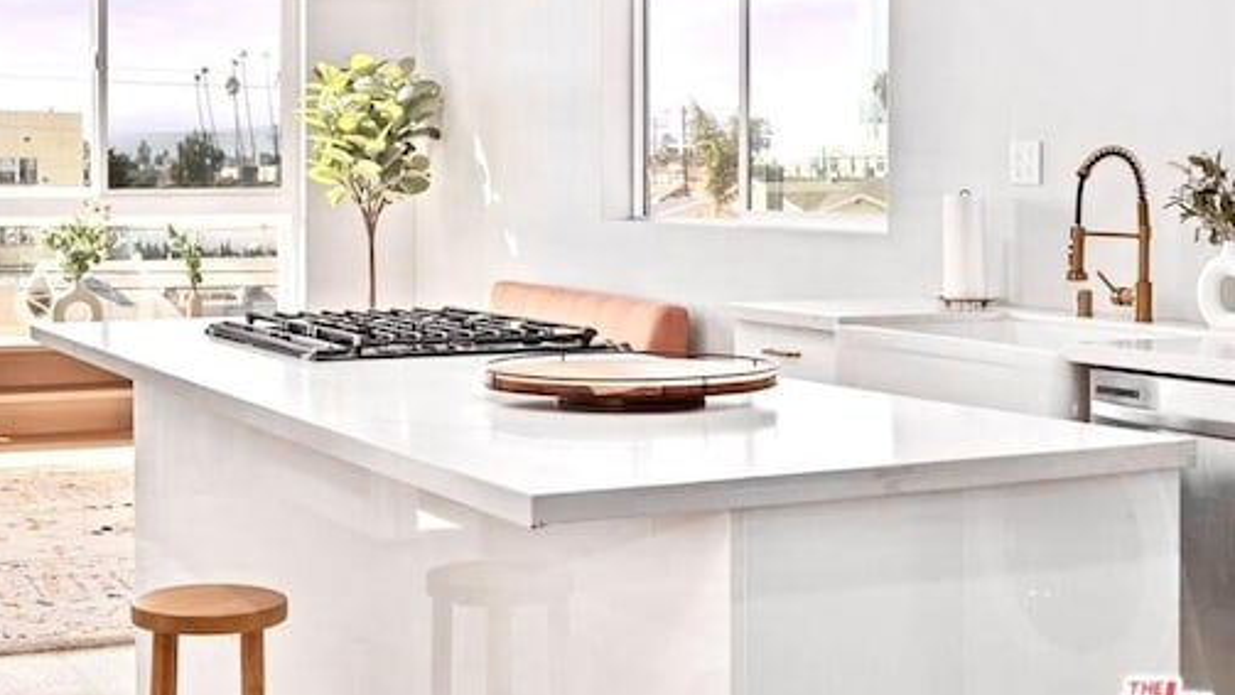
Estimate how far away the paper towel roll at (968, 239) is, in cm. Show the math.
Edges: (965, 189), (964, 303)
True size ~ 29.4 cm
Size in the image = sqrt((965 - 964)**2 + (303 - 189)**2) = 114 px
Focal length ~ 1890 px
Depth = focal length * true size / size in the image = 1890 * 29.4 / 114 = 487.4 cm
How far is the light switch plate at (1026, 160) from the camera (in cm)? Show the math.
Edges: (1026, 139), (1026, 186)
True size ~ 12.5 cm
Size in the image = 186 - 139 = 47 px
Depth = focal length * true size / size in the image = 1890 * 12.5 / 47 = 502.7 cm
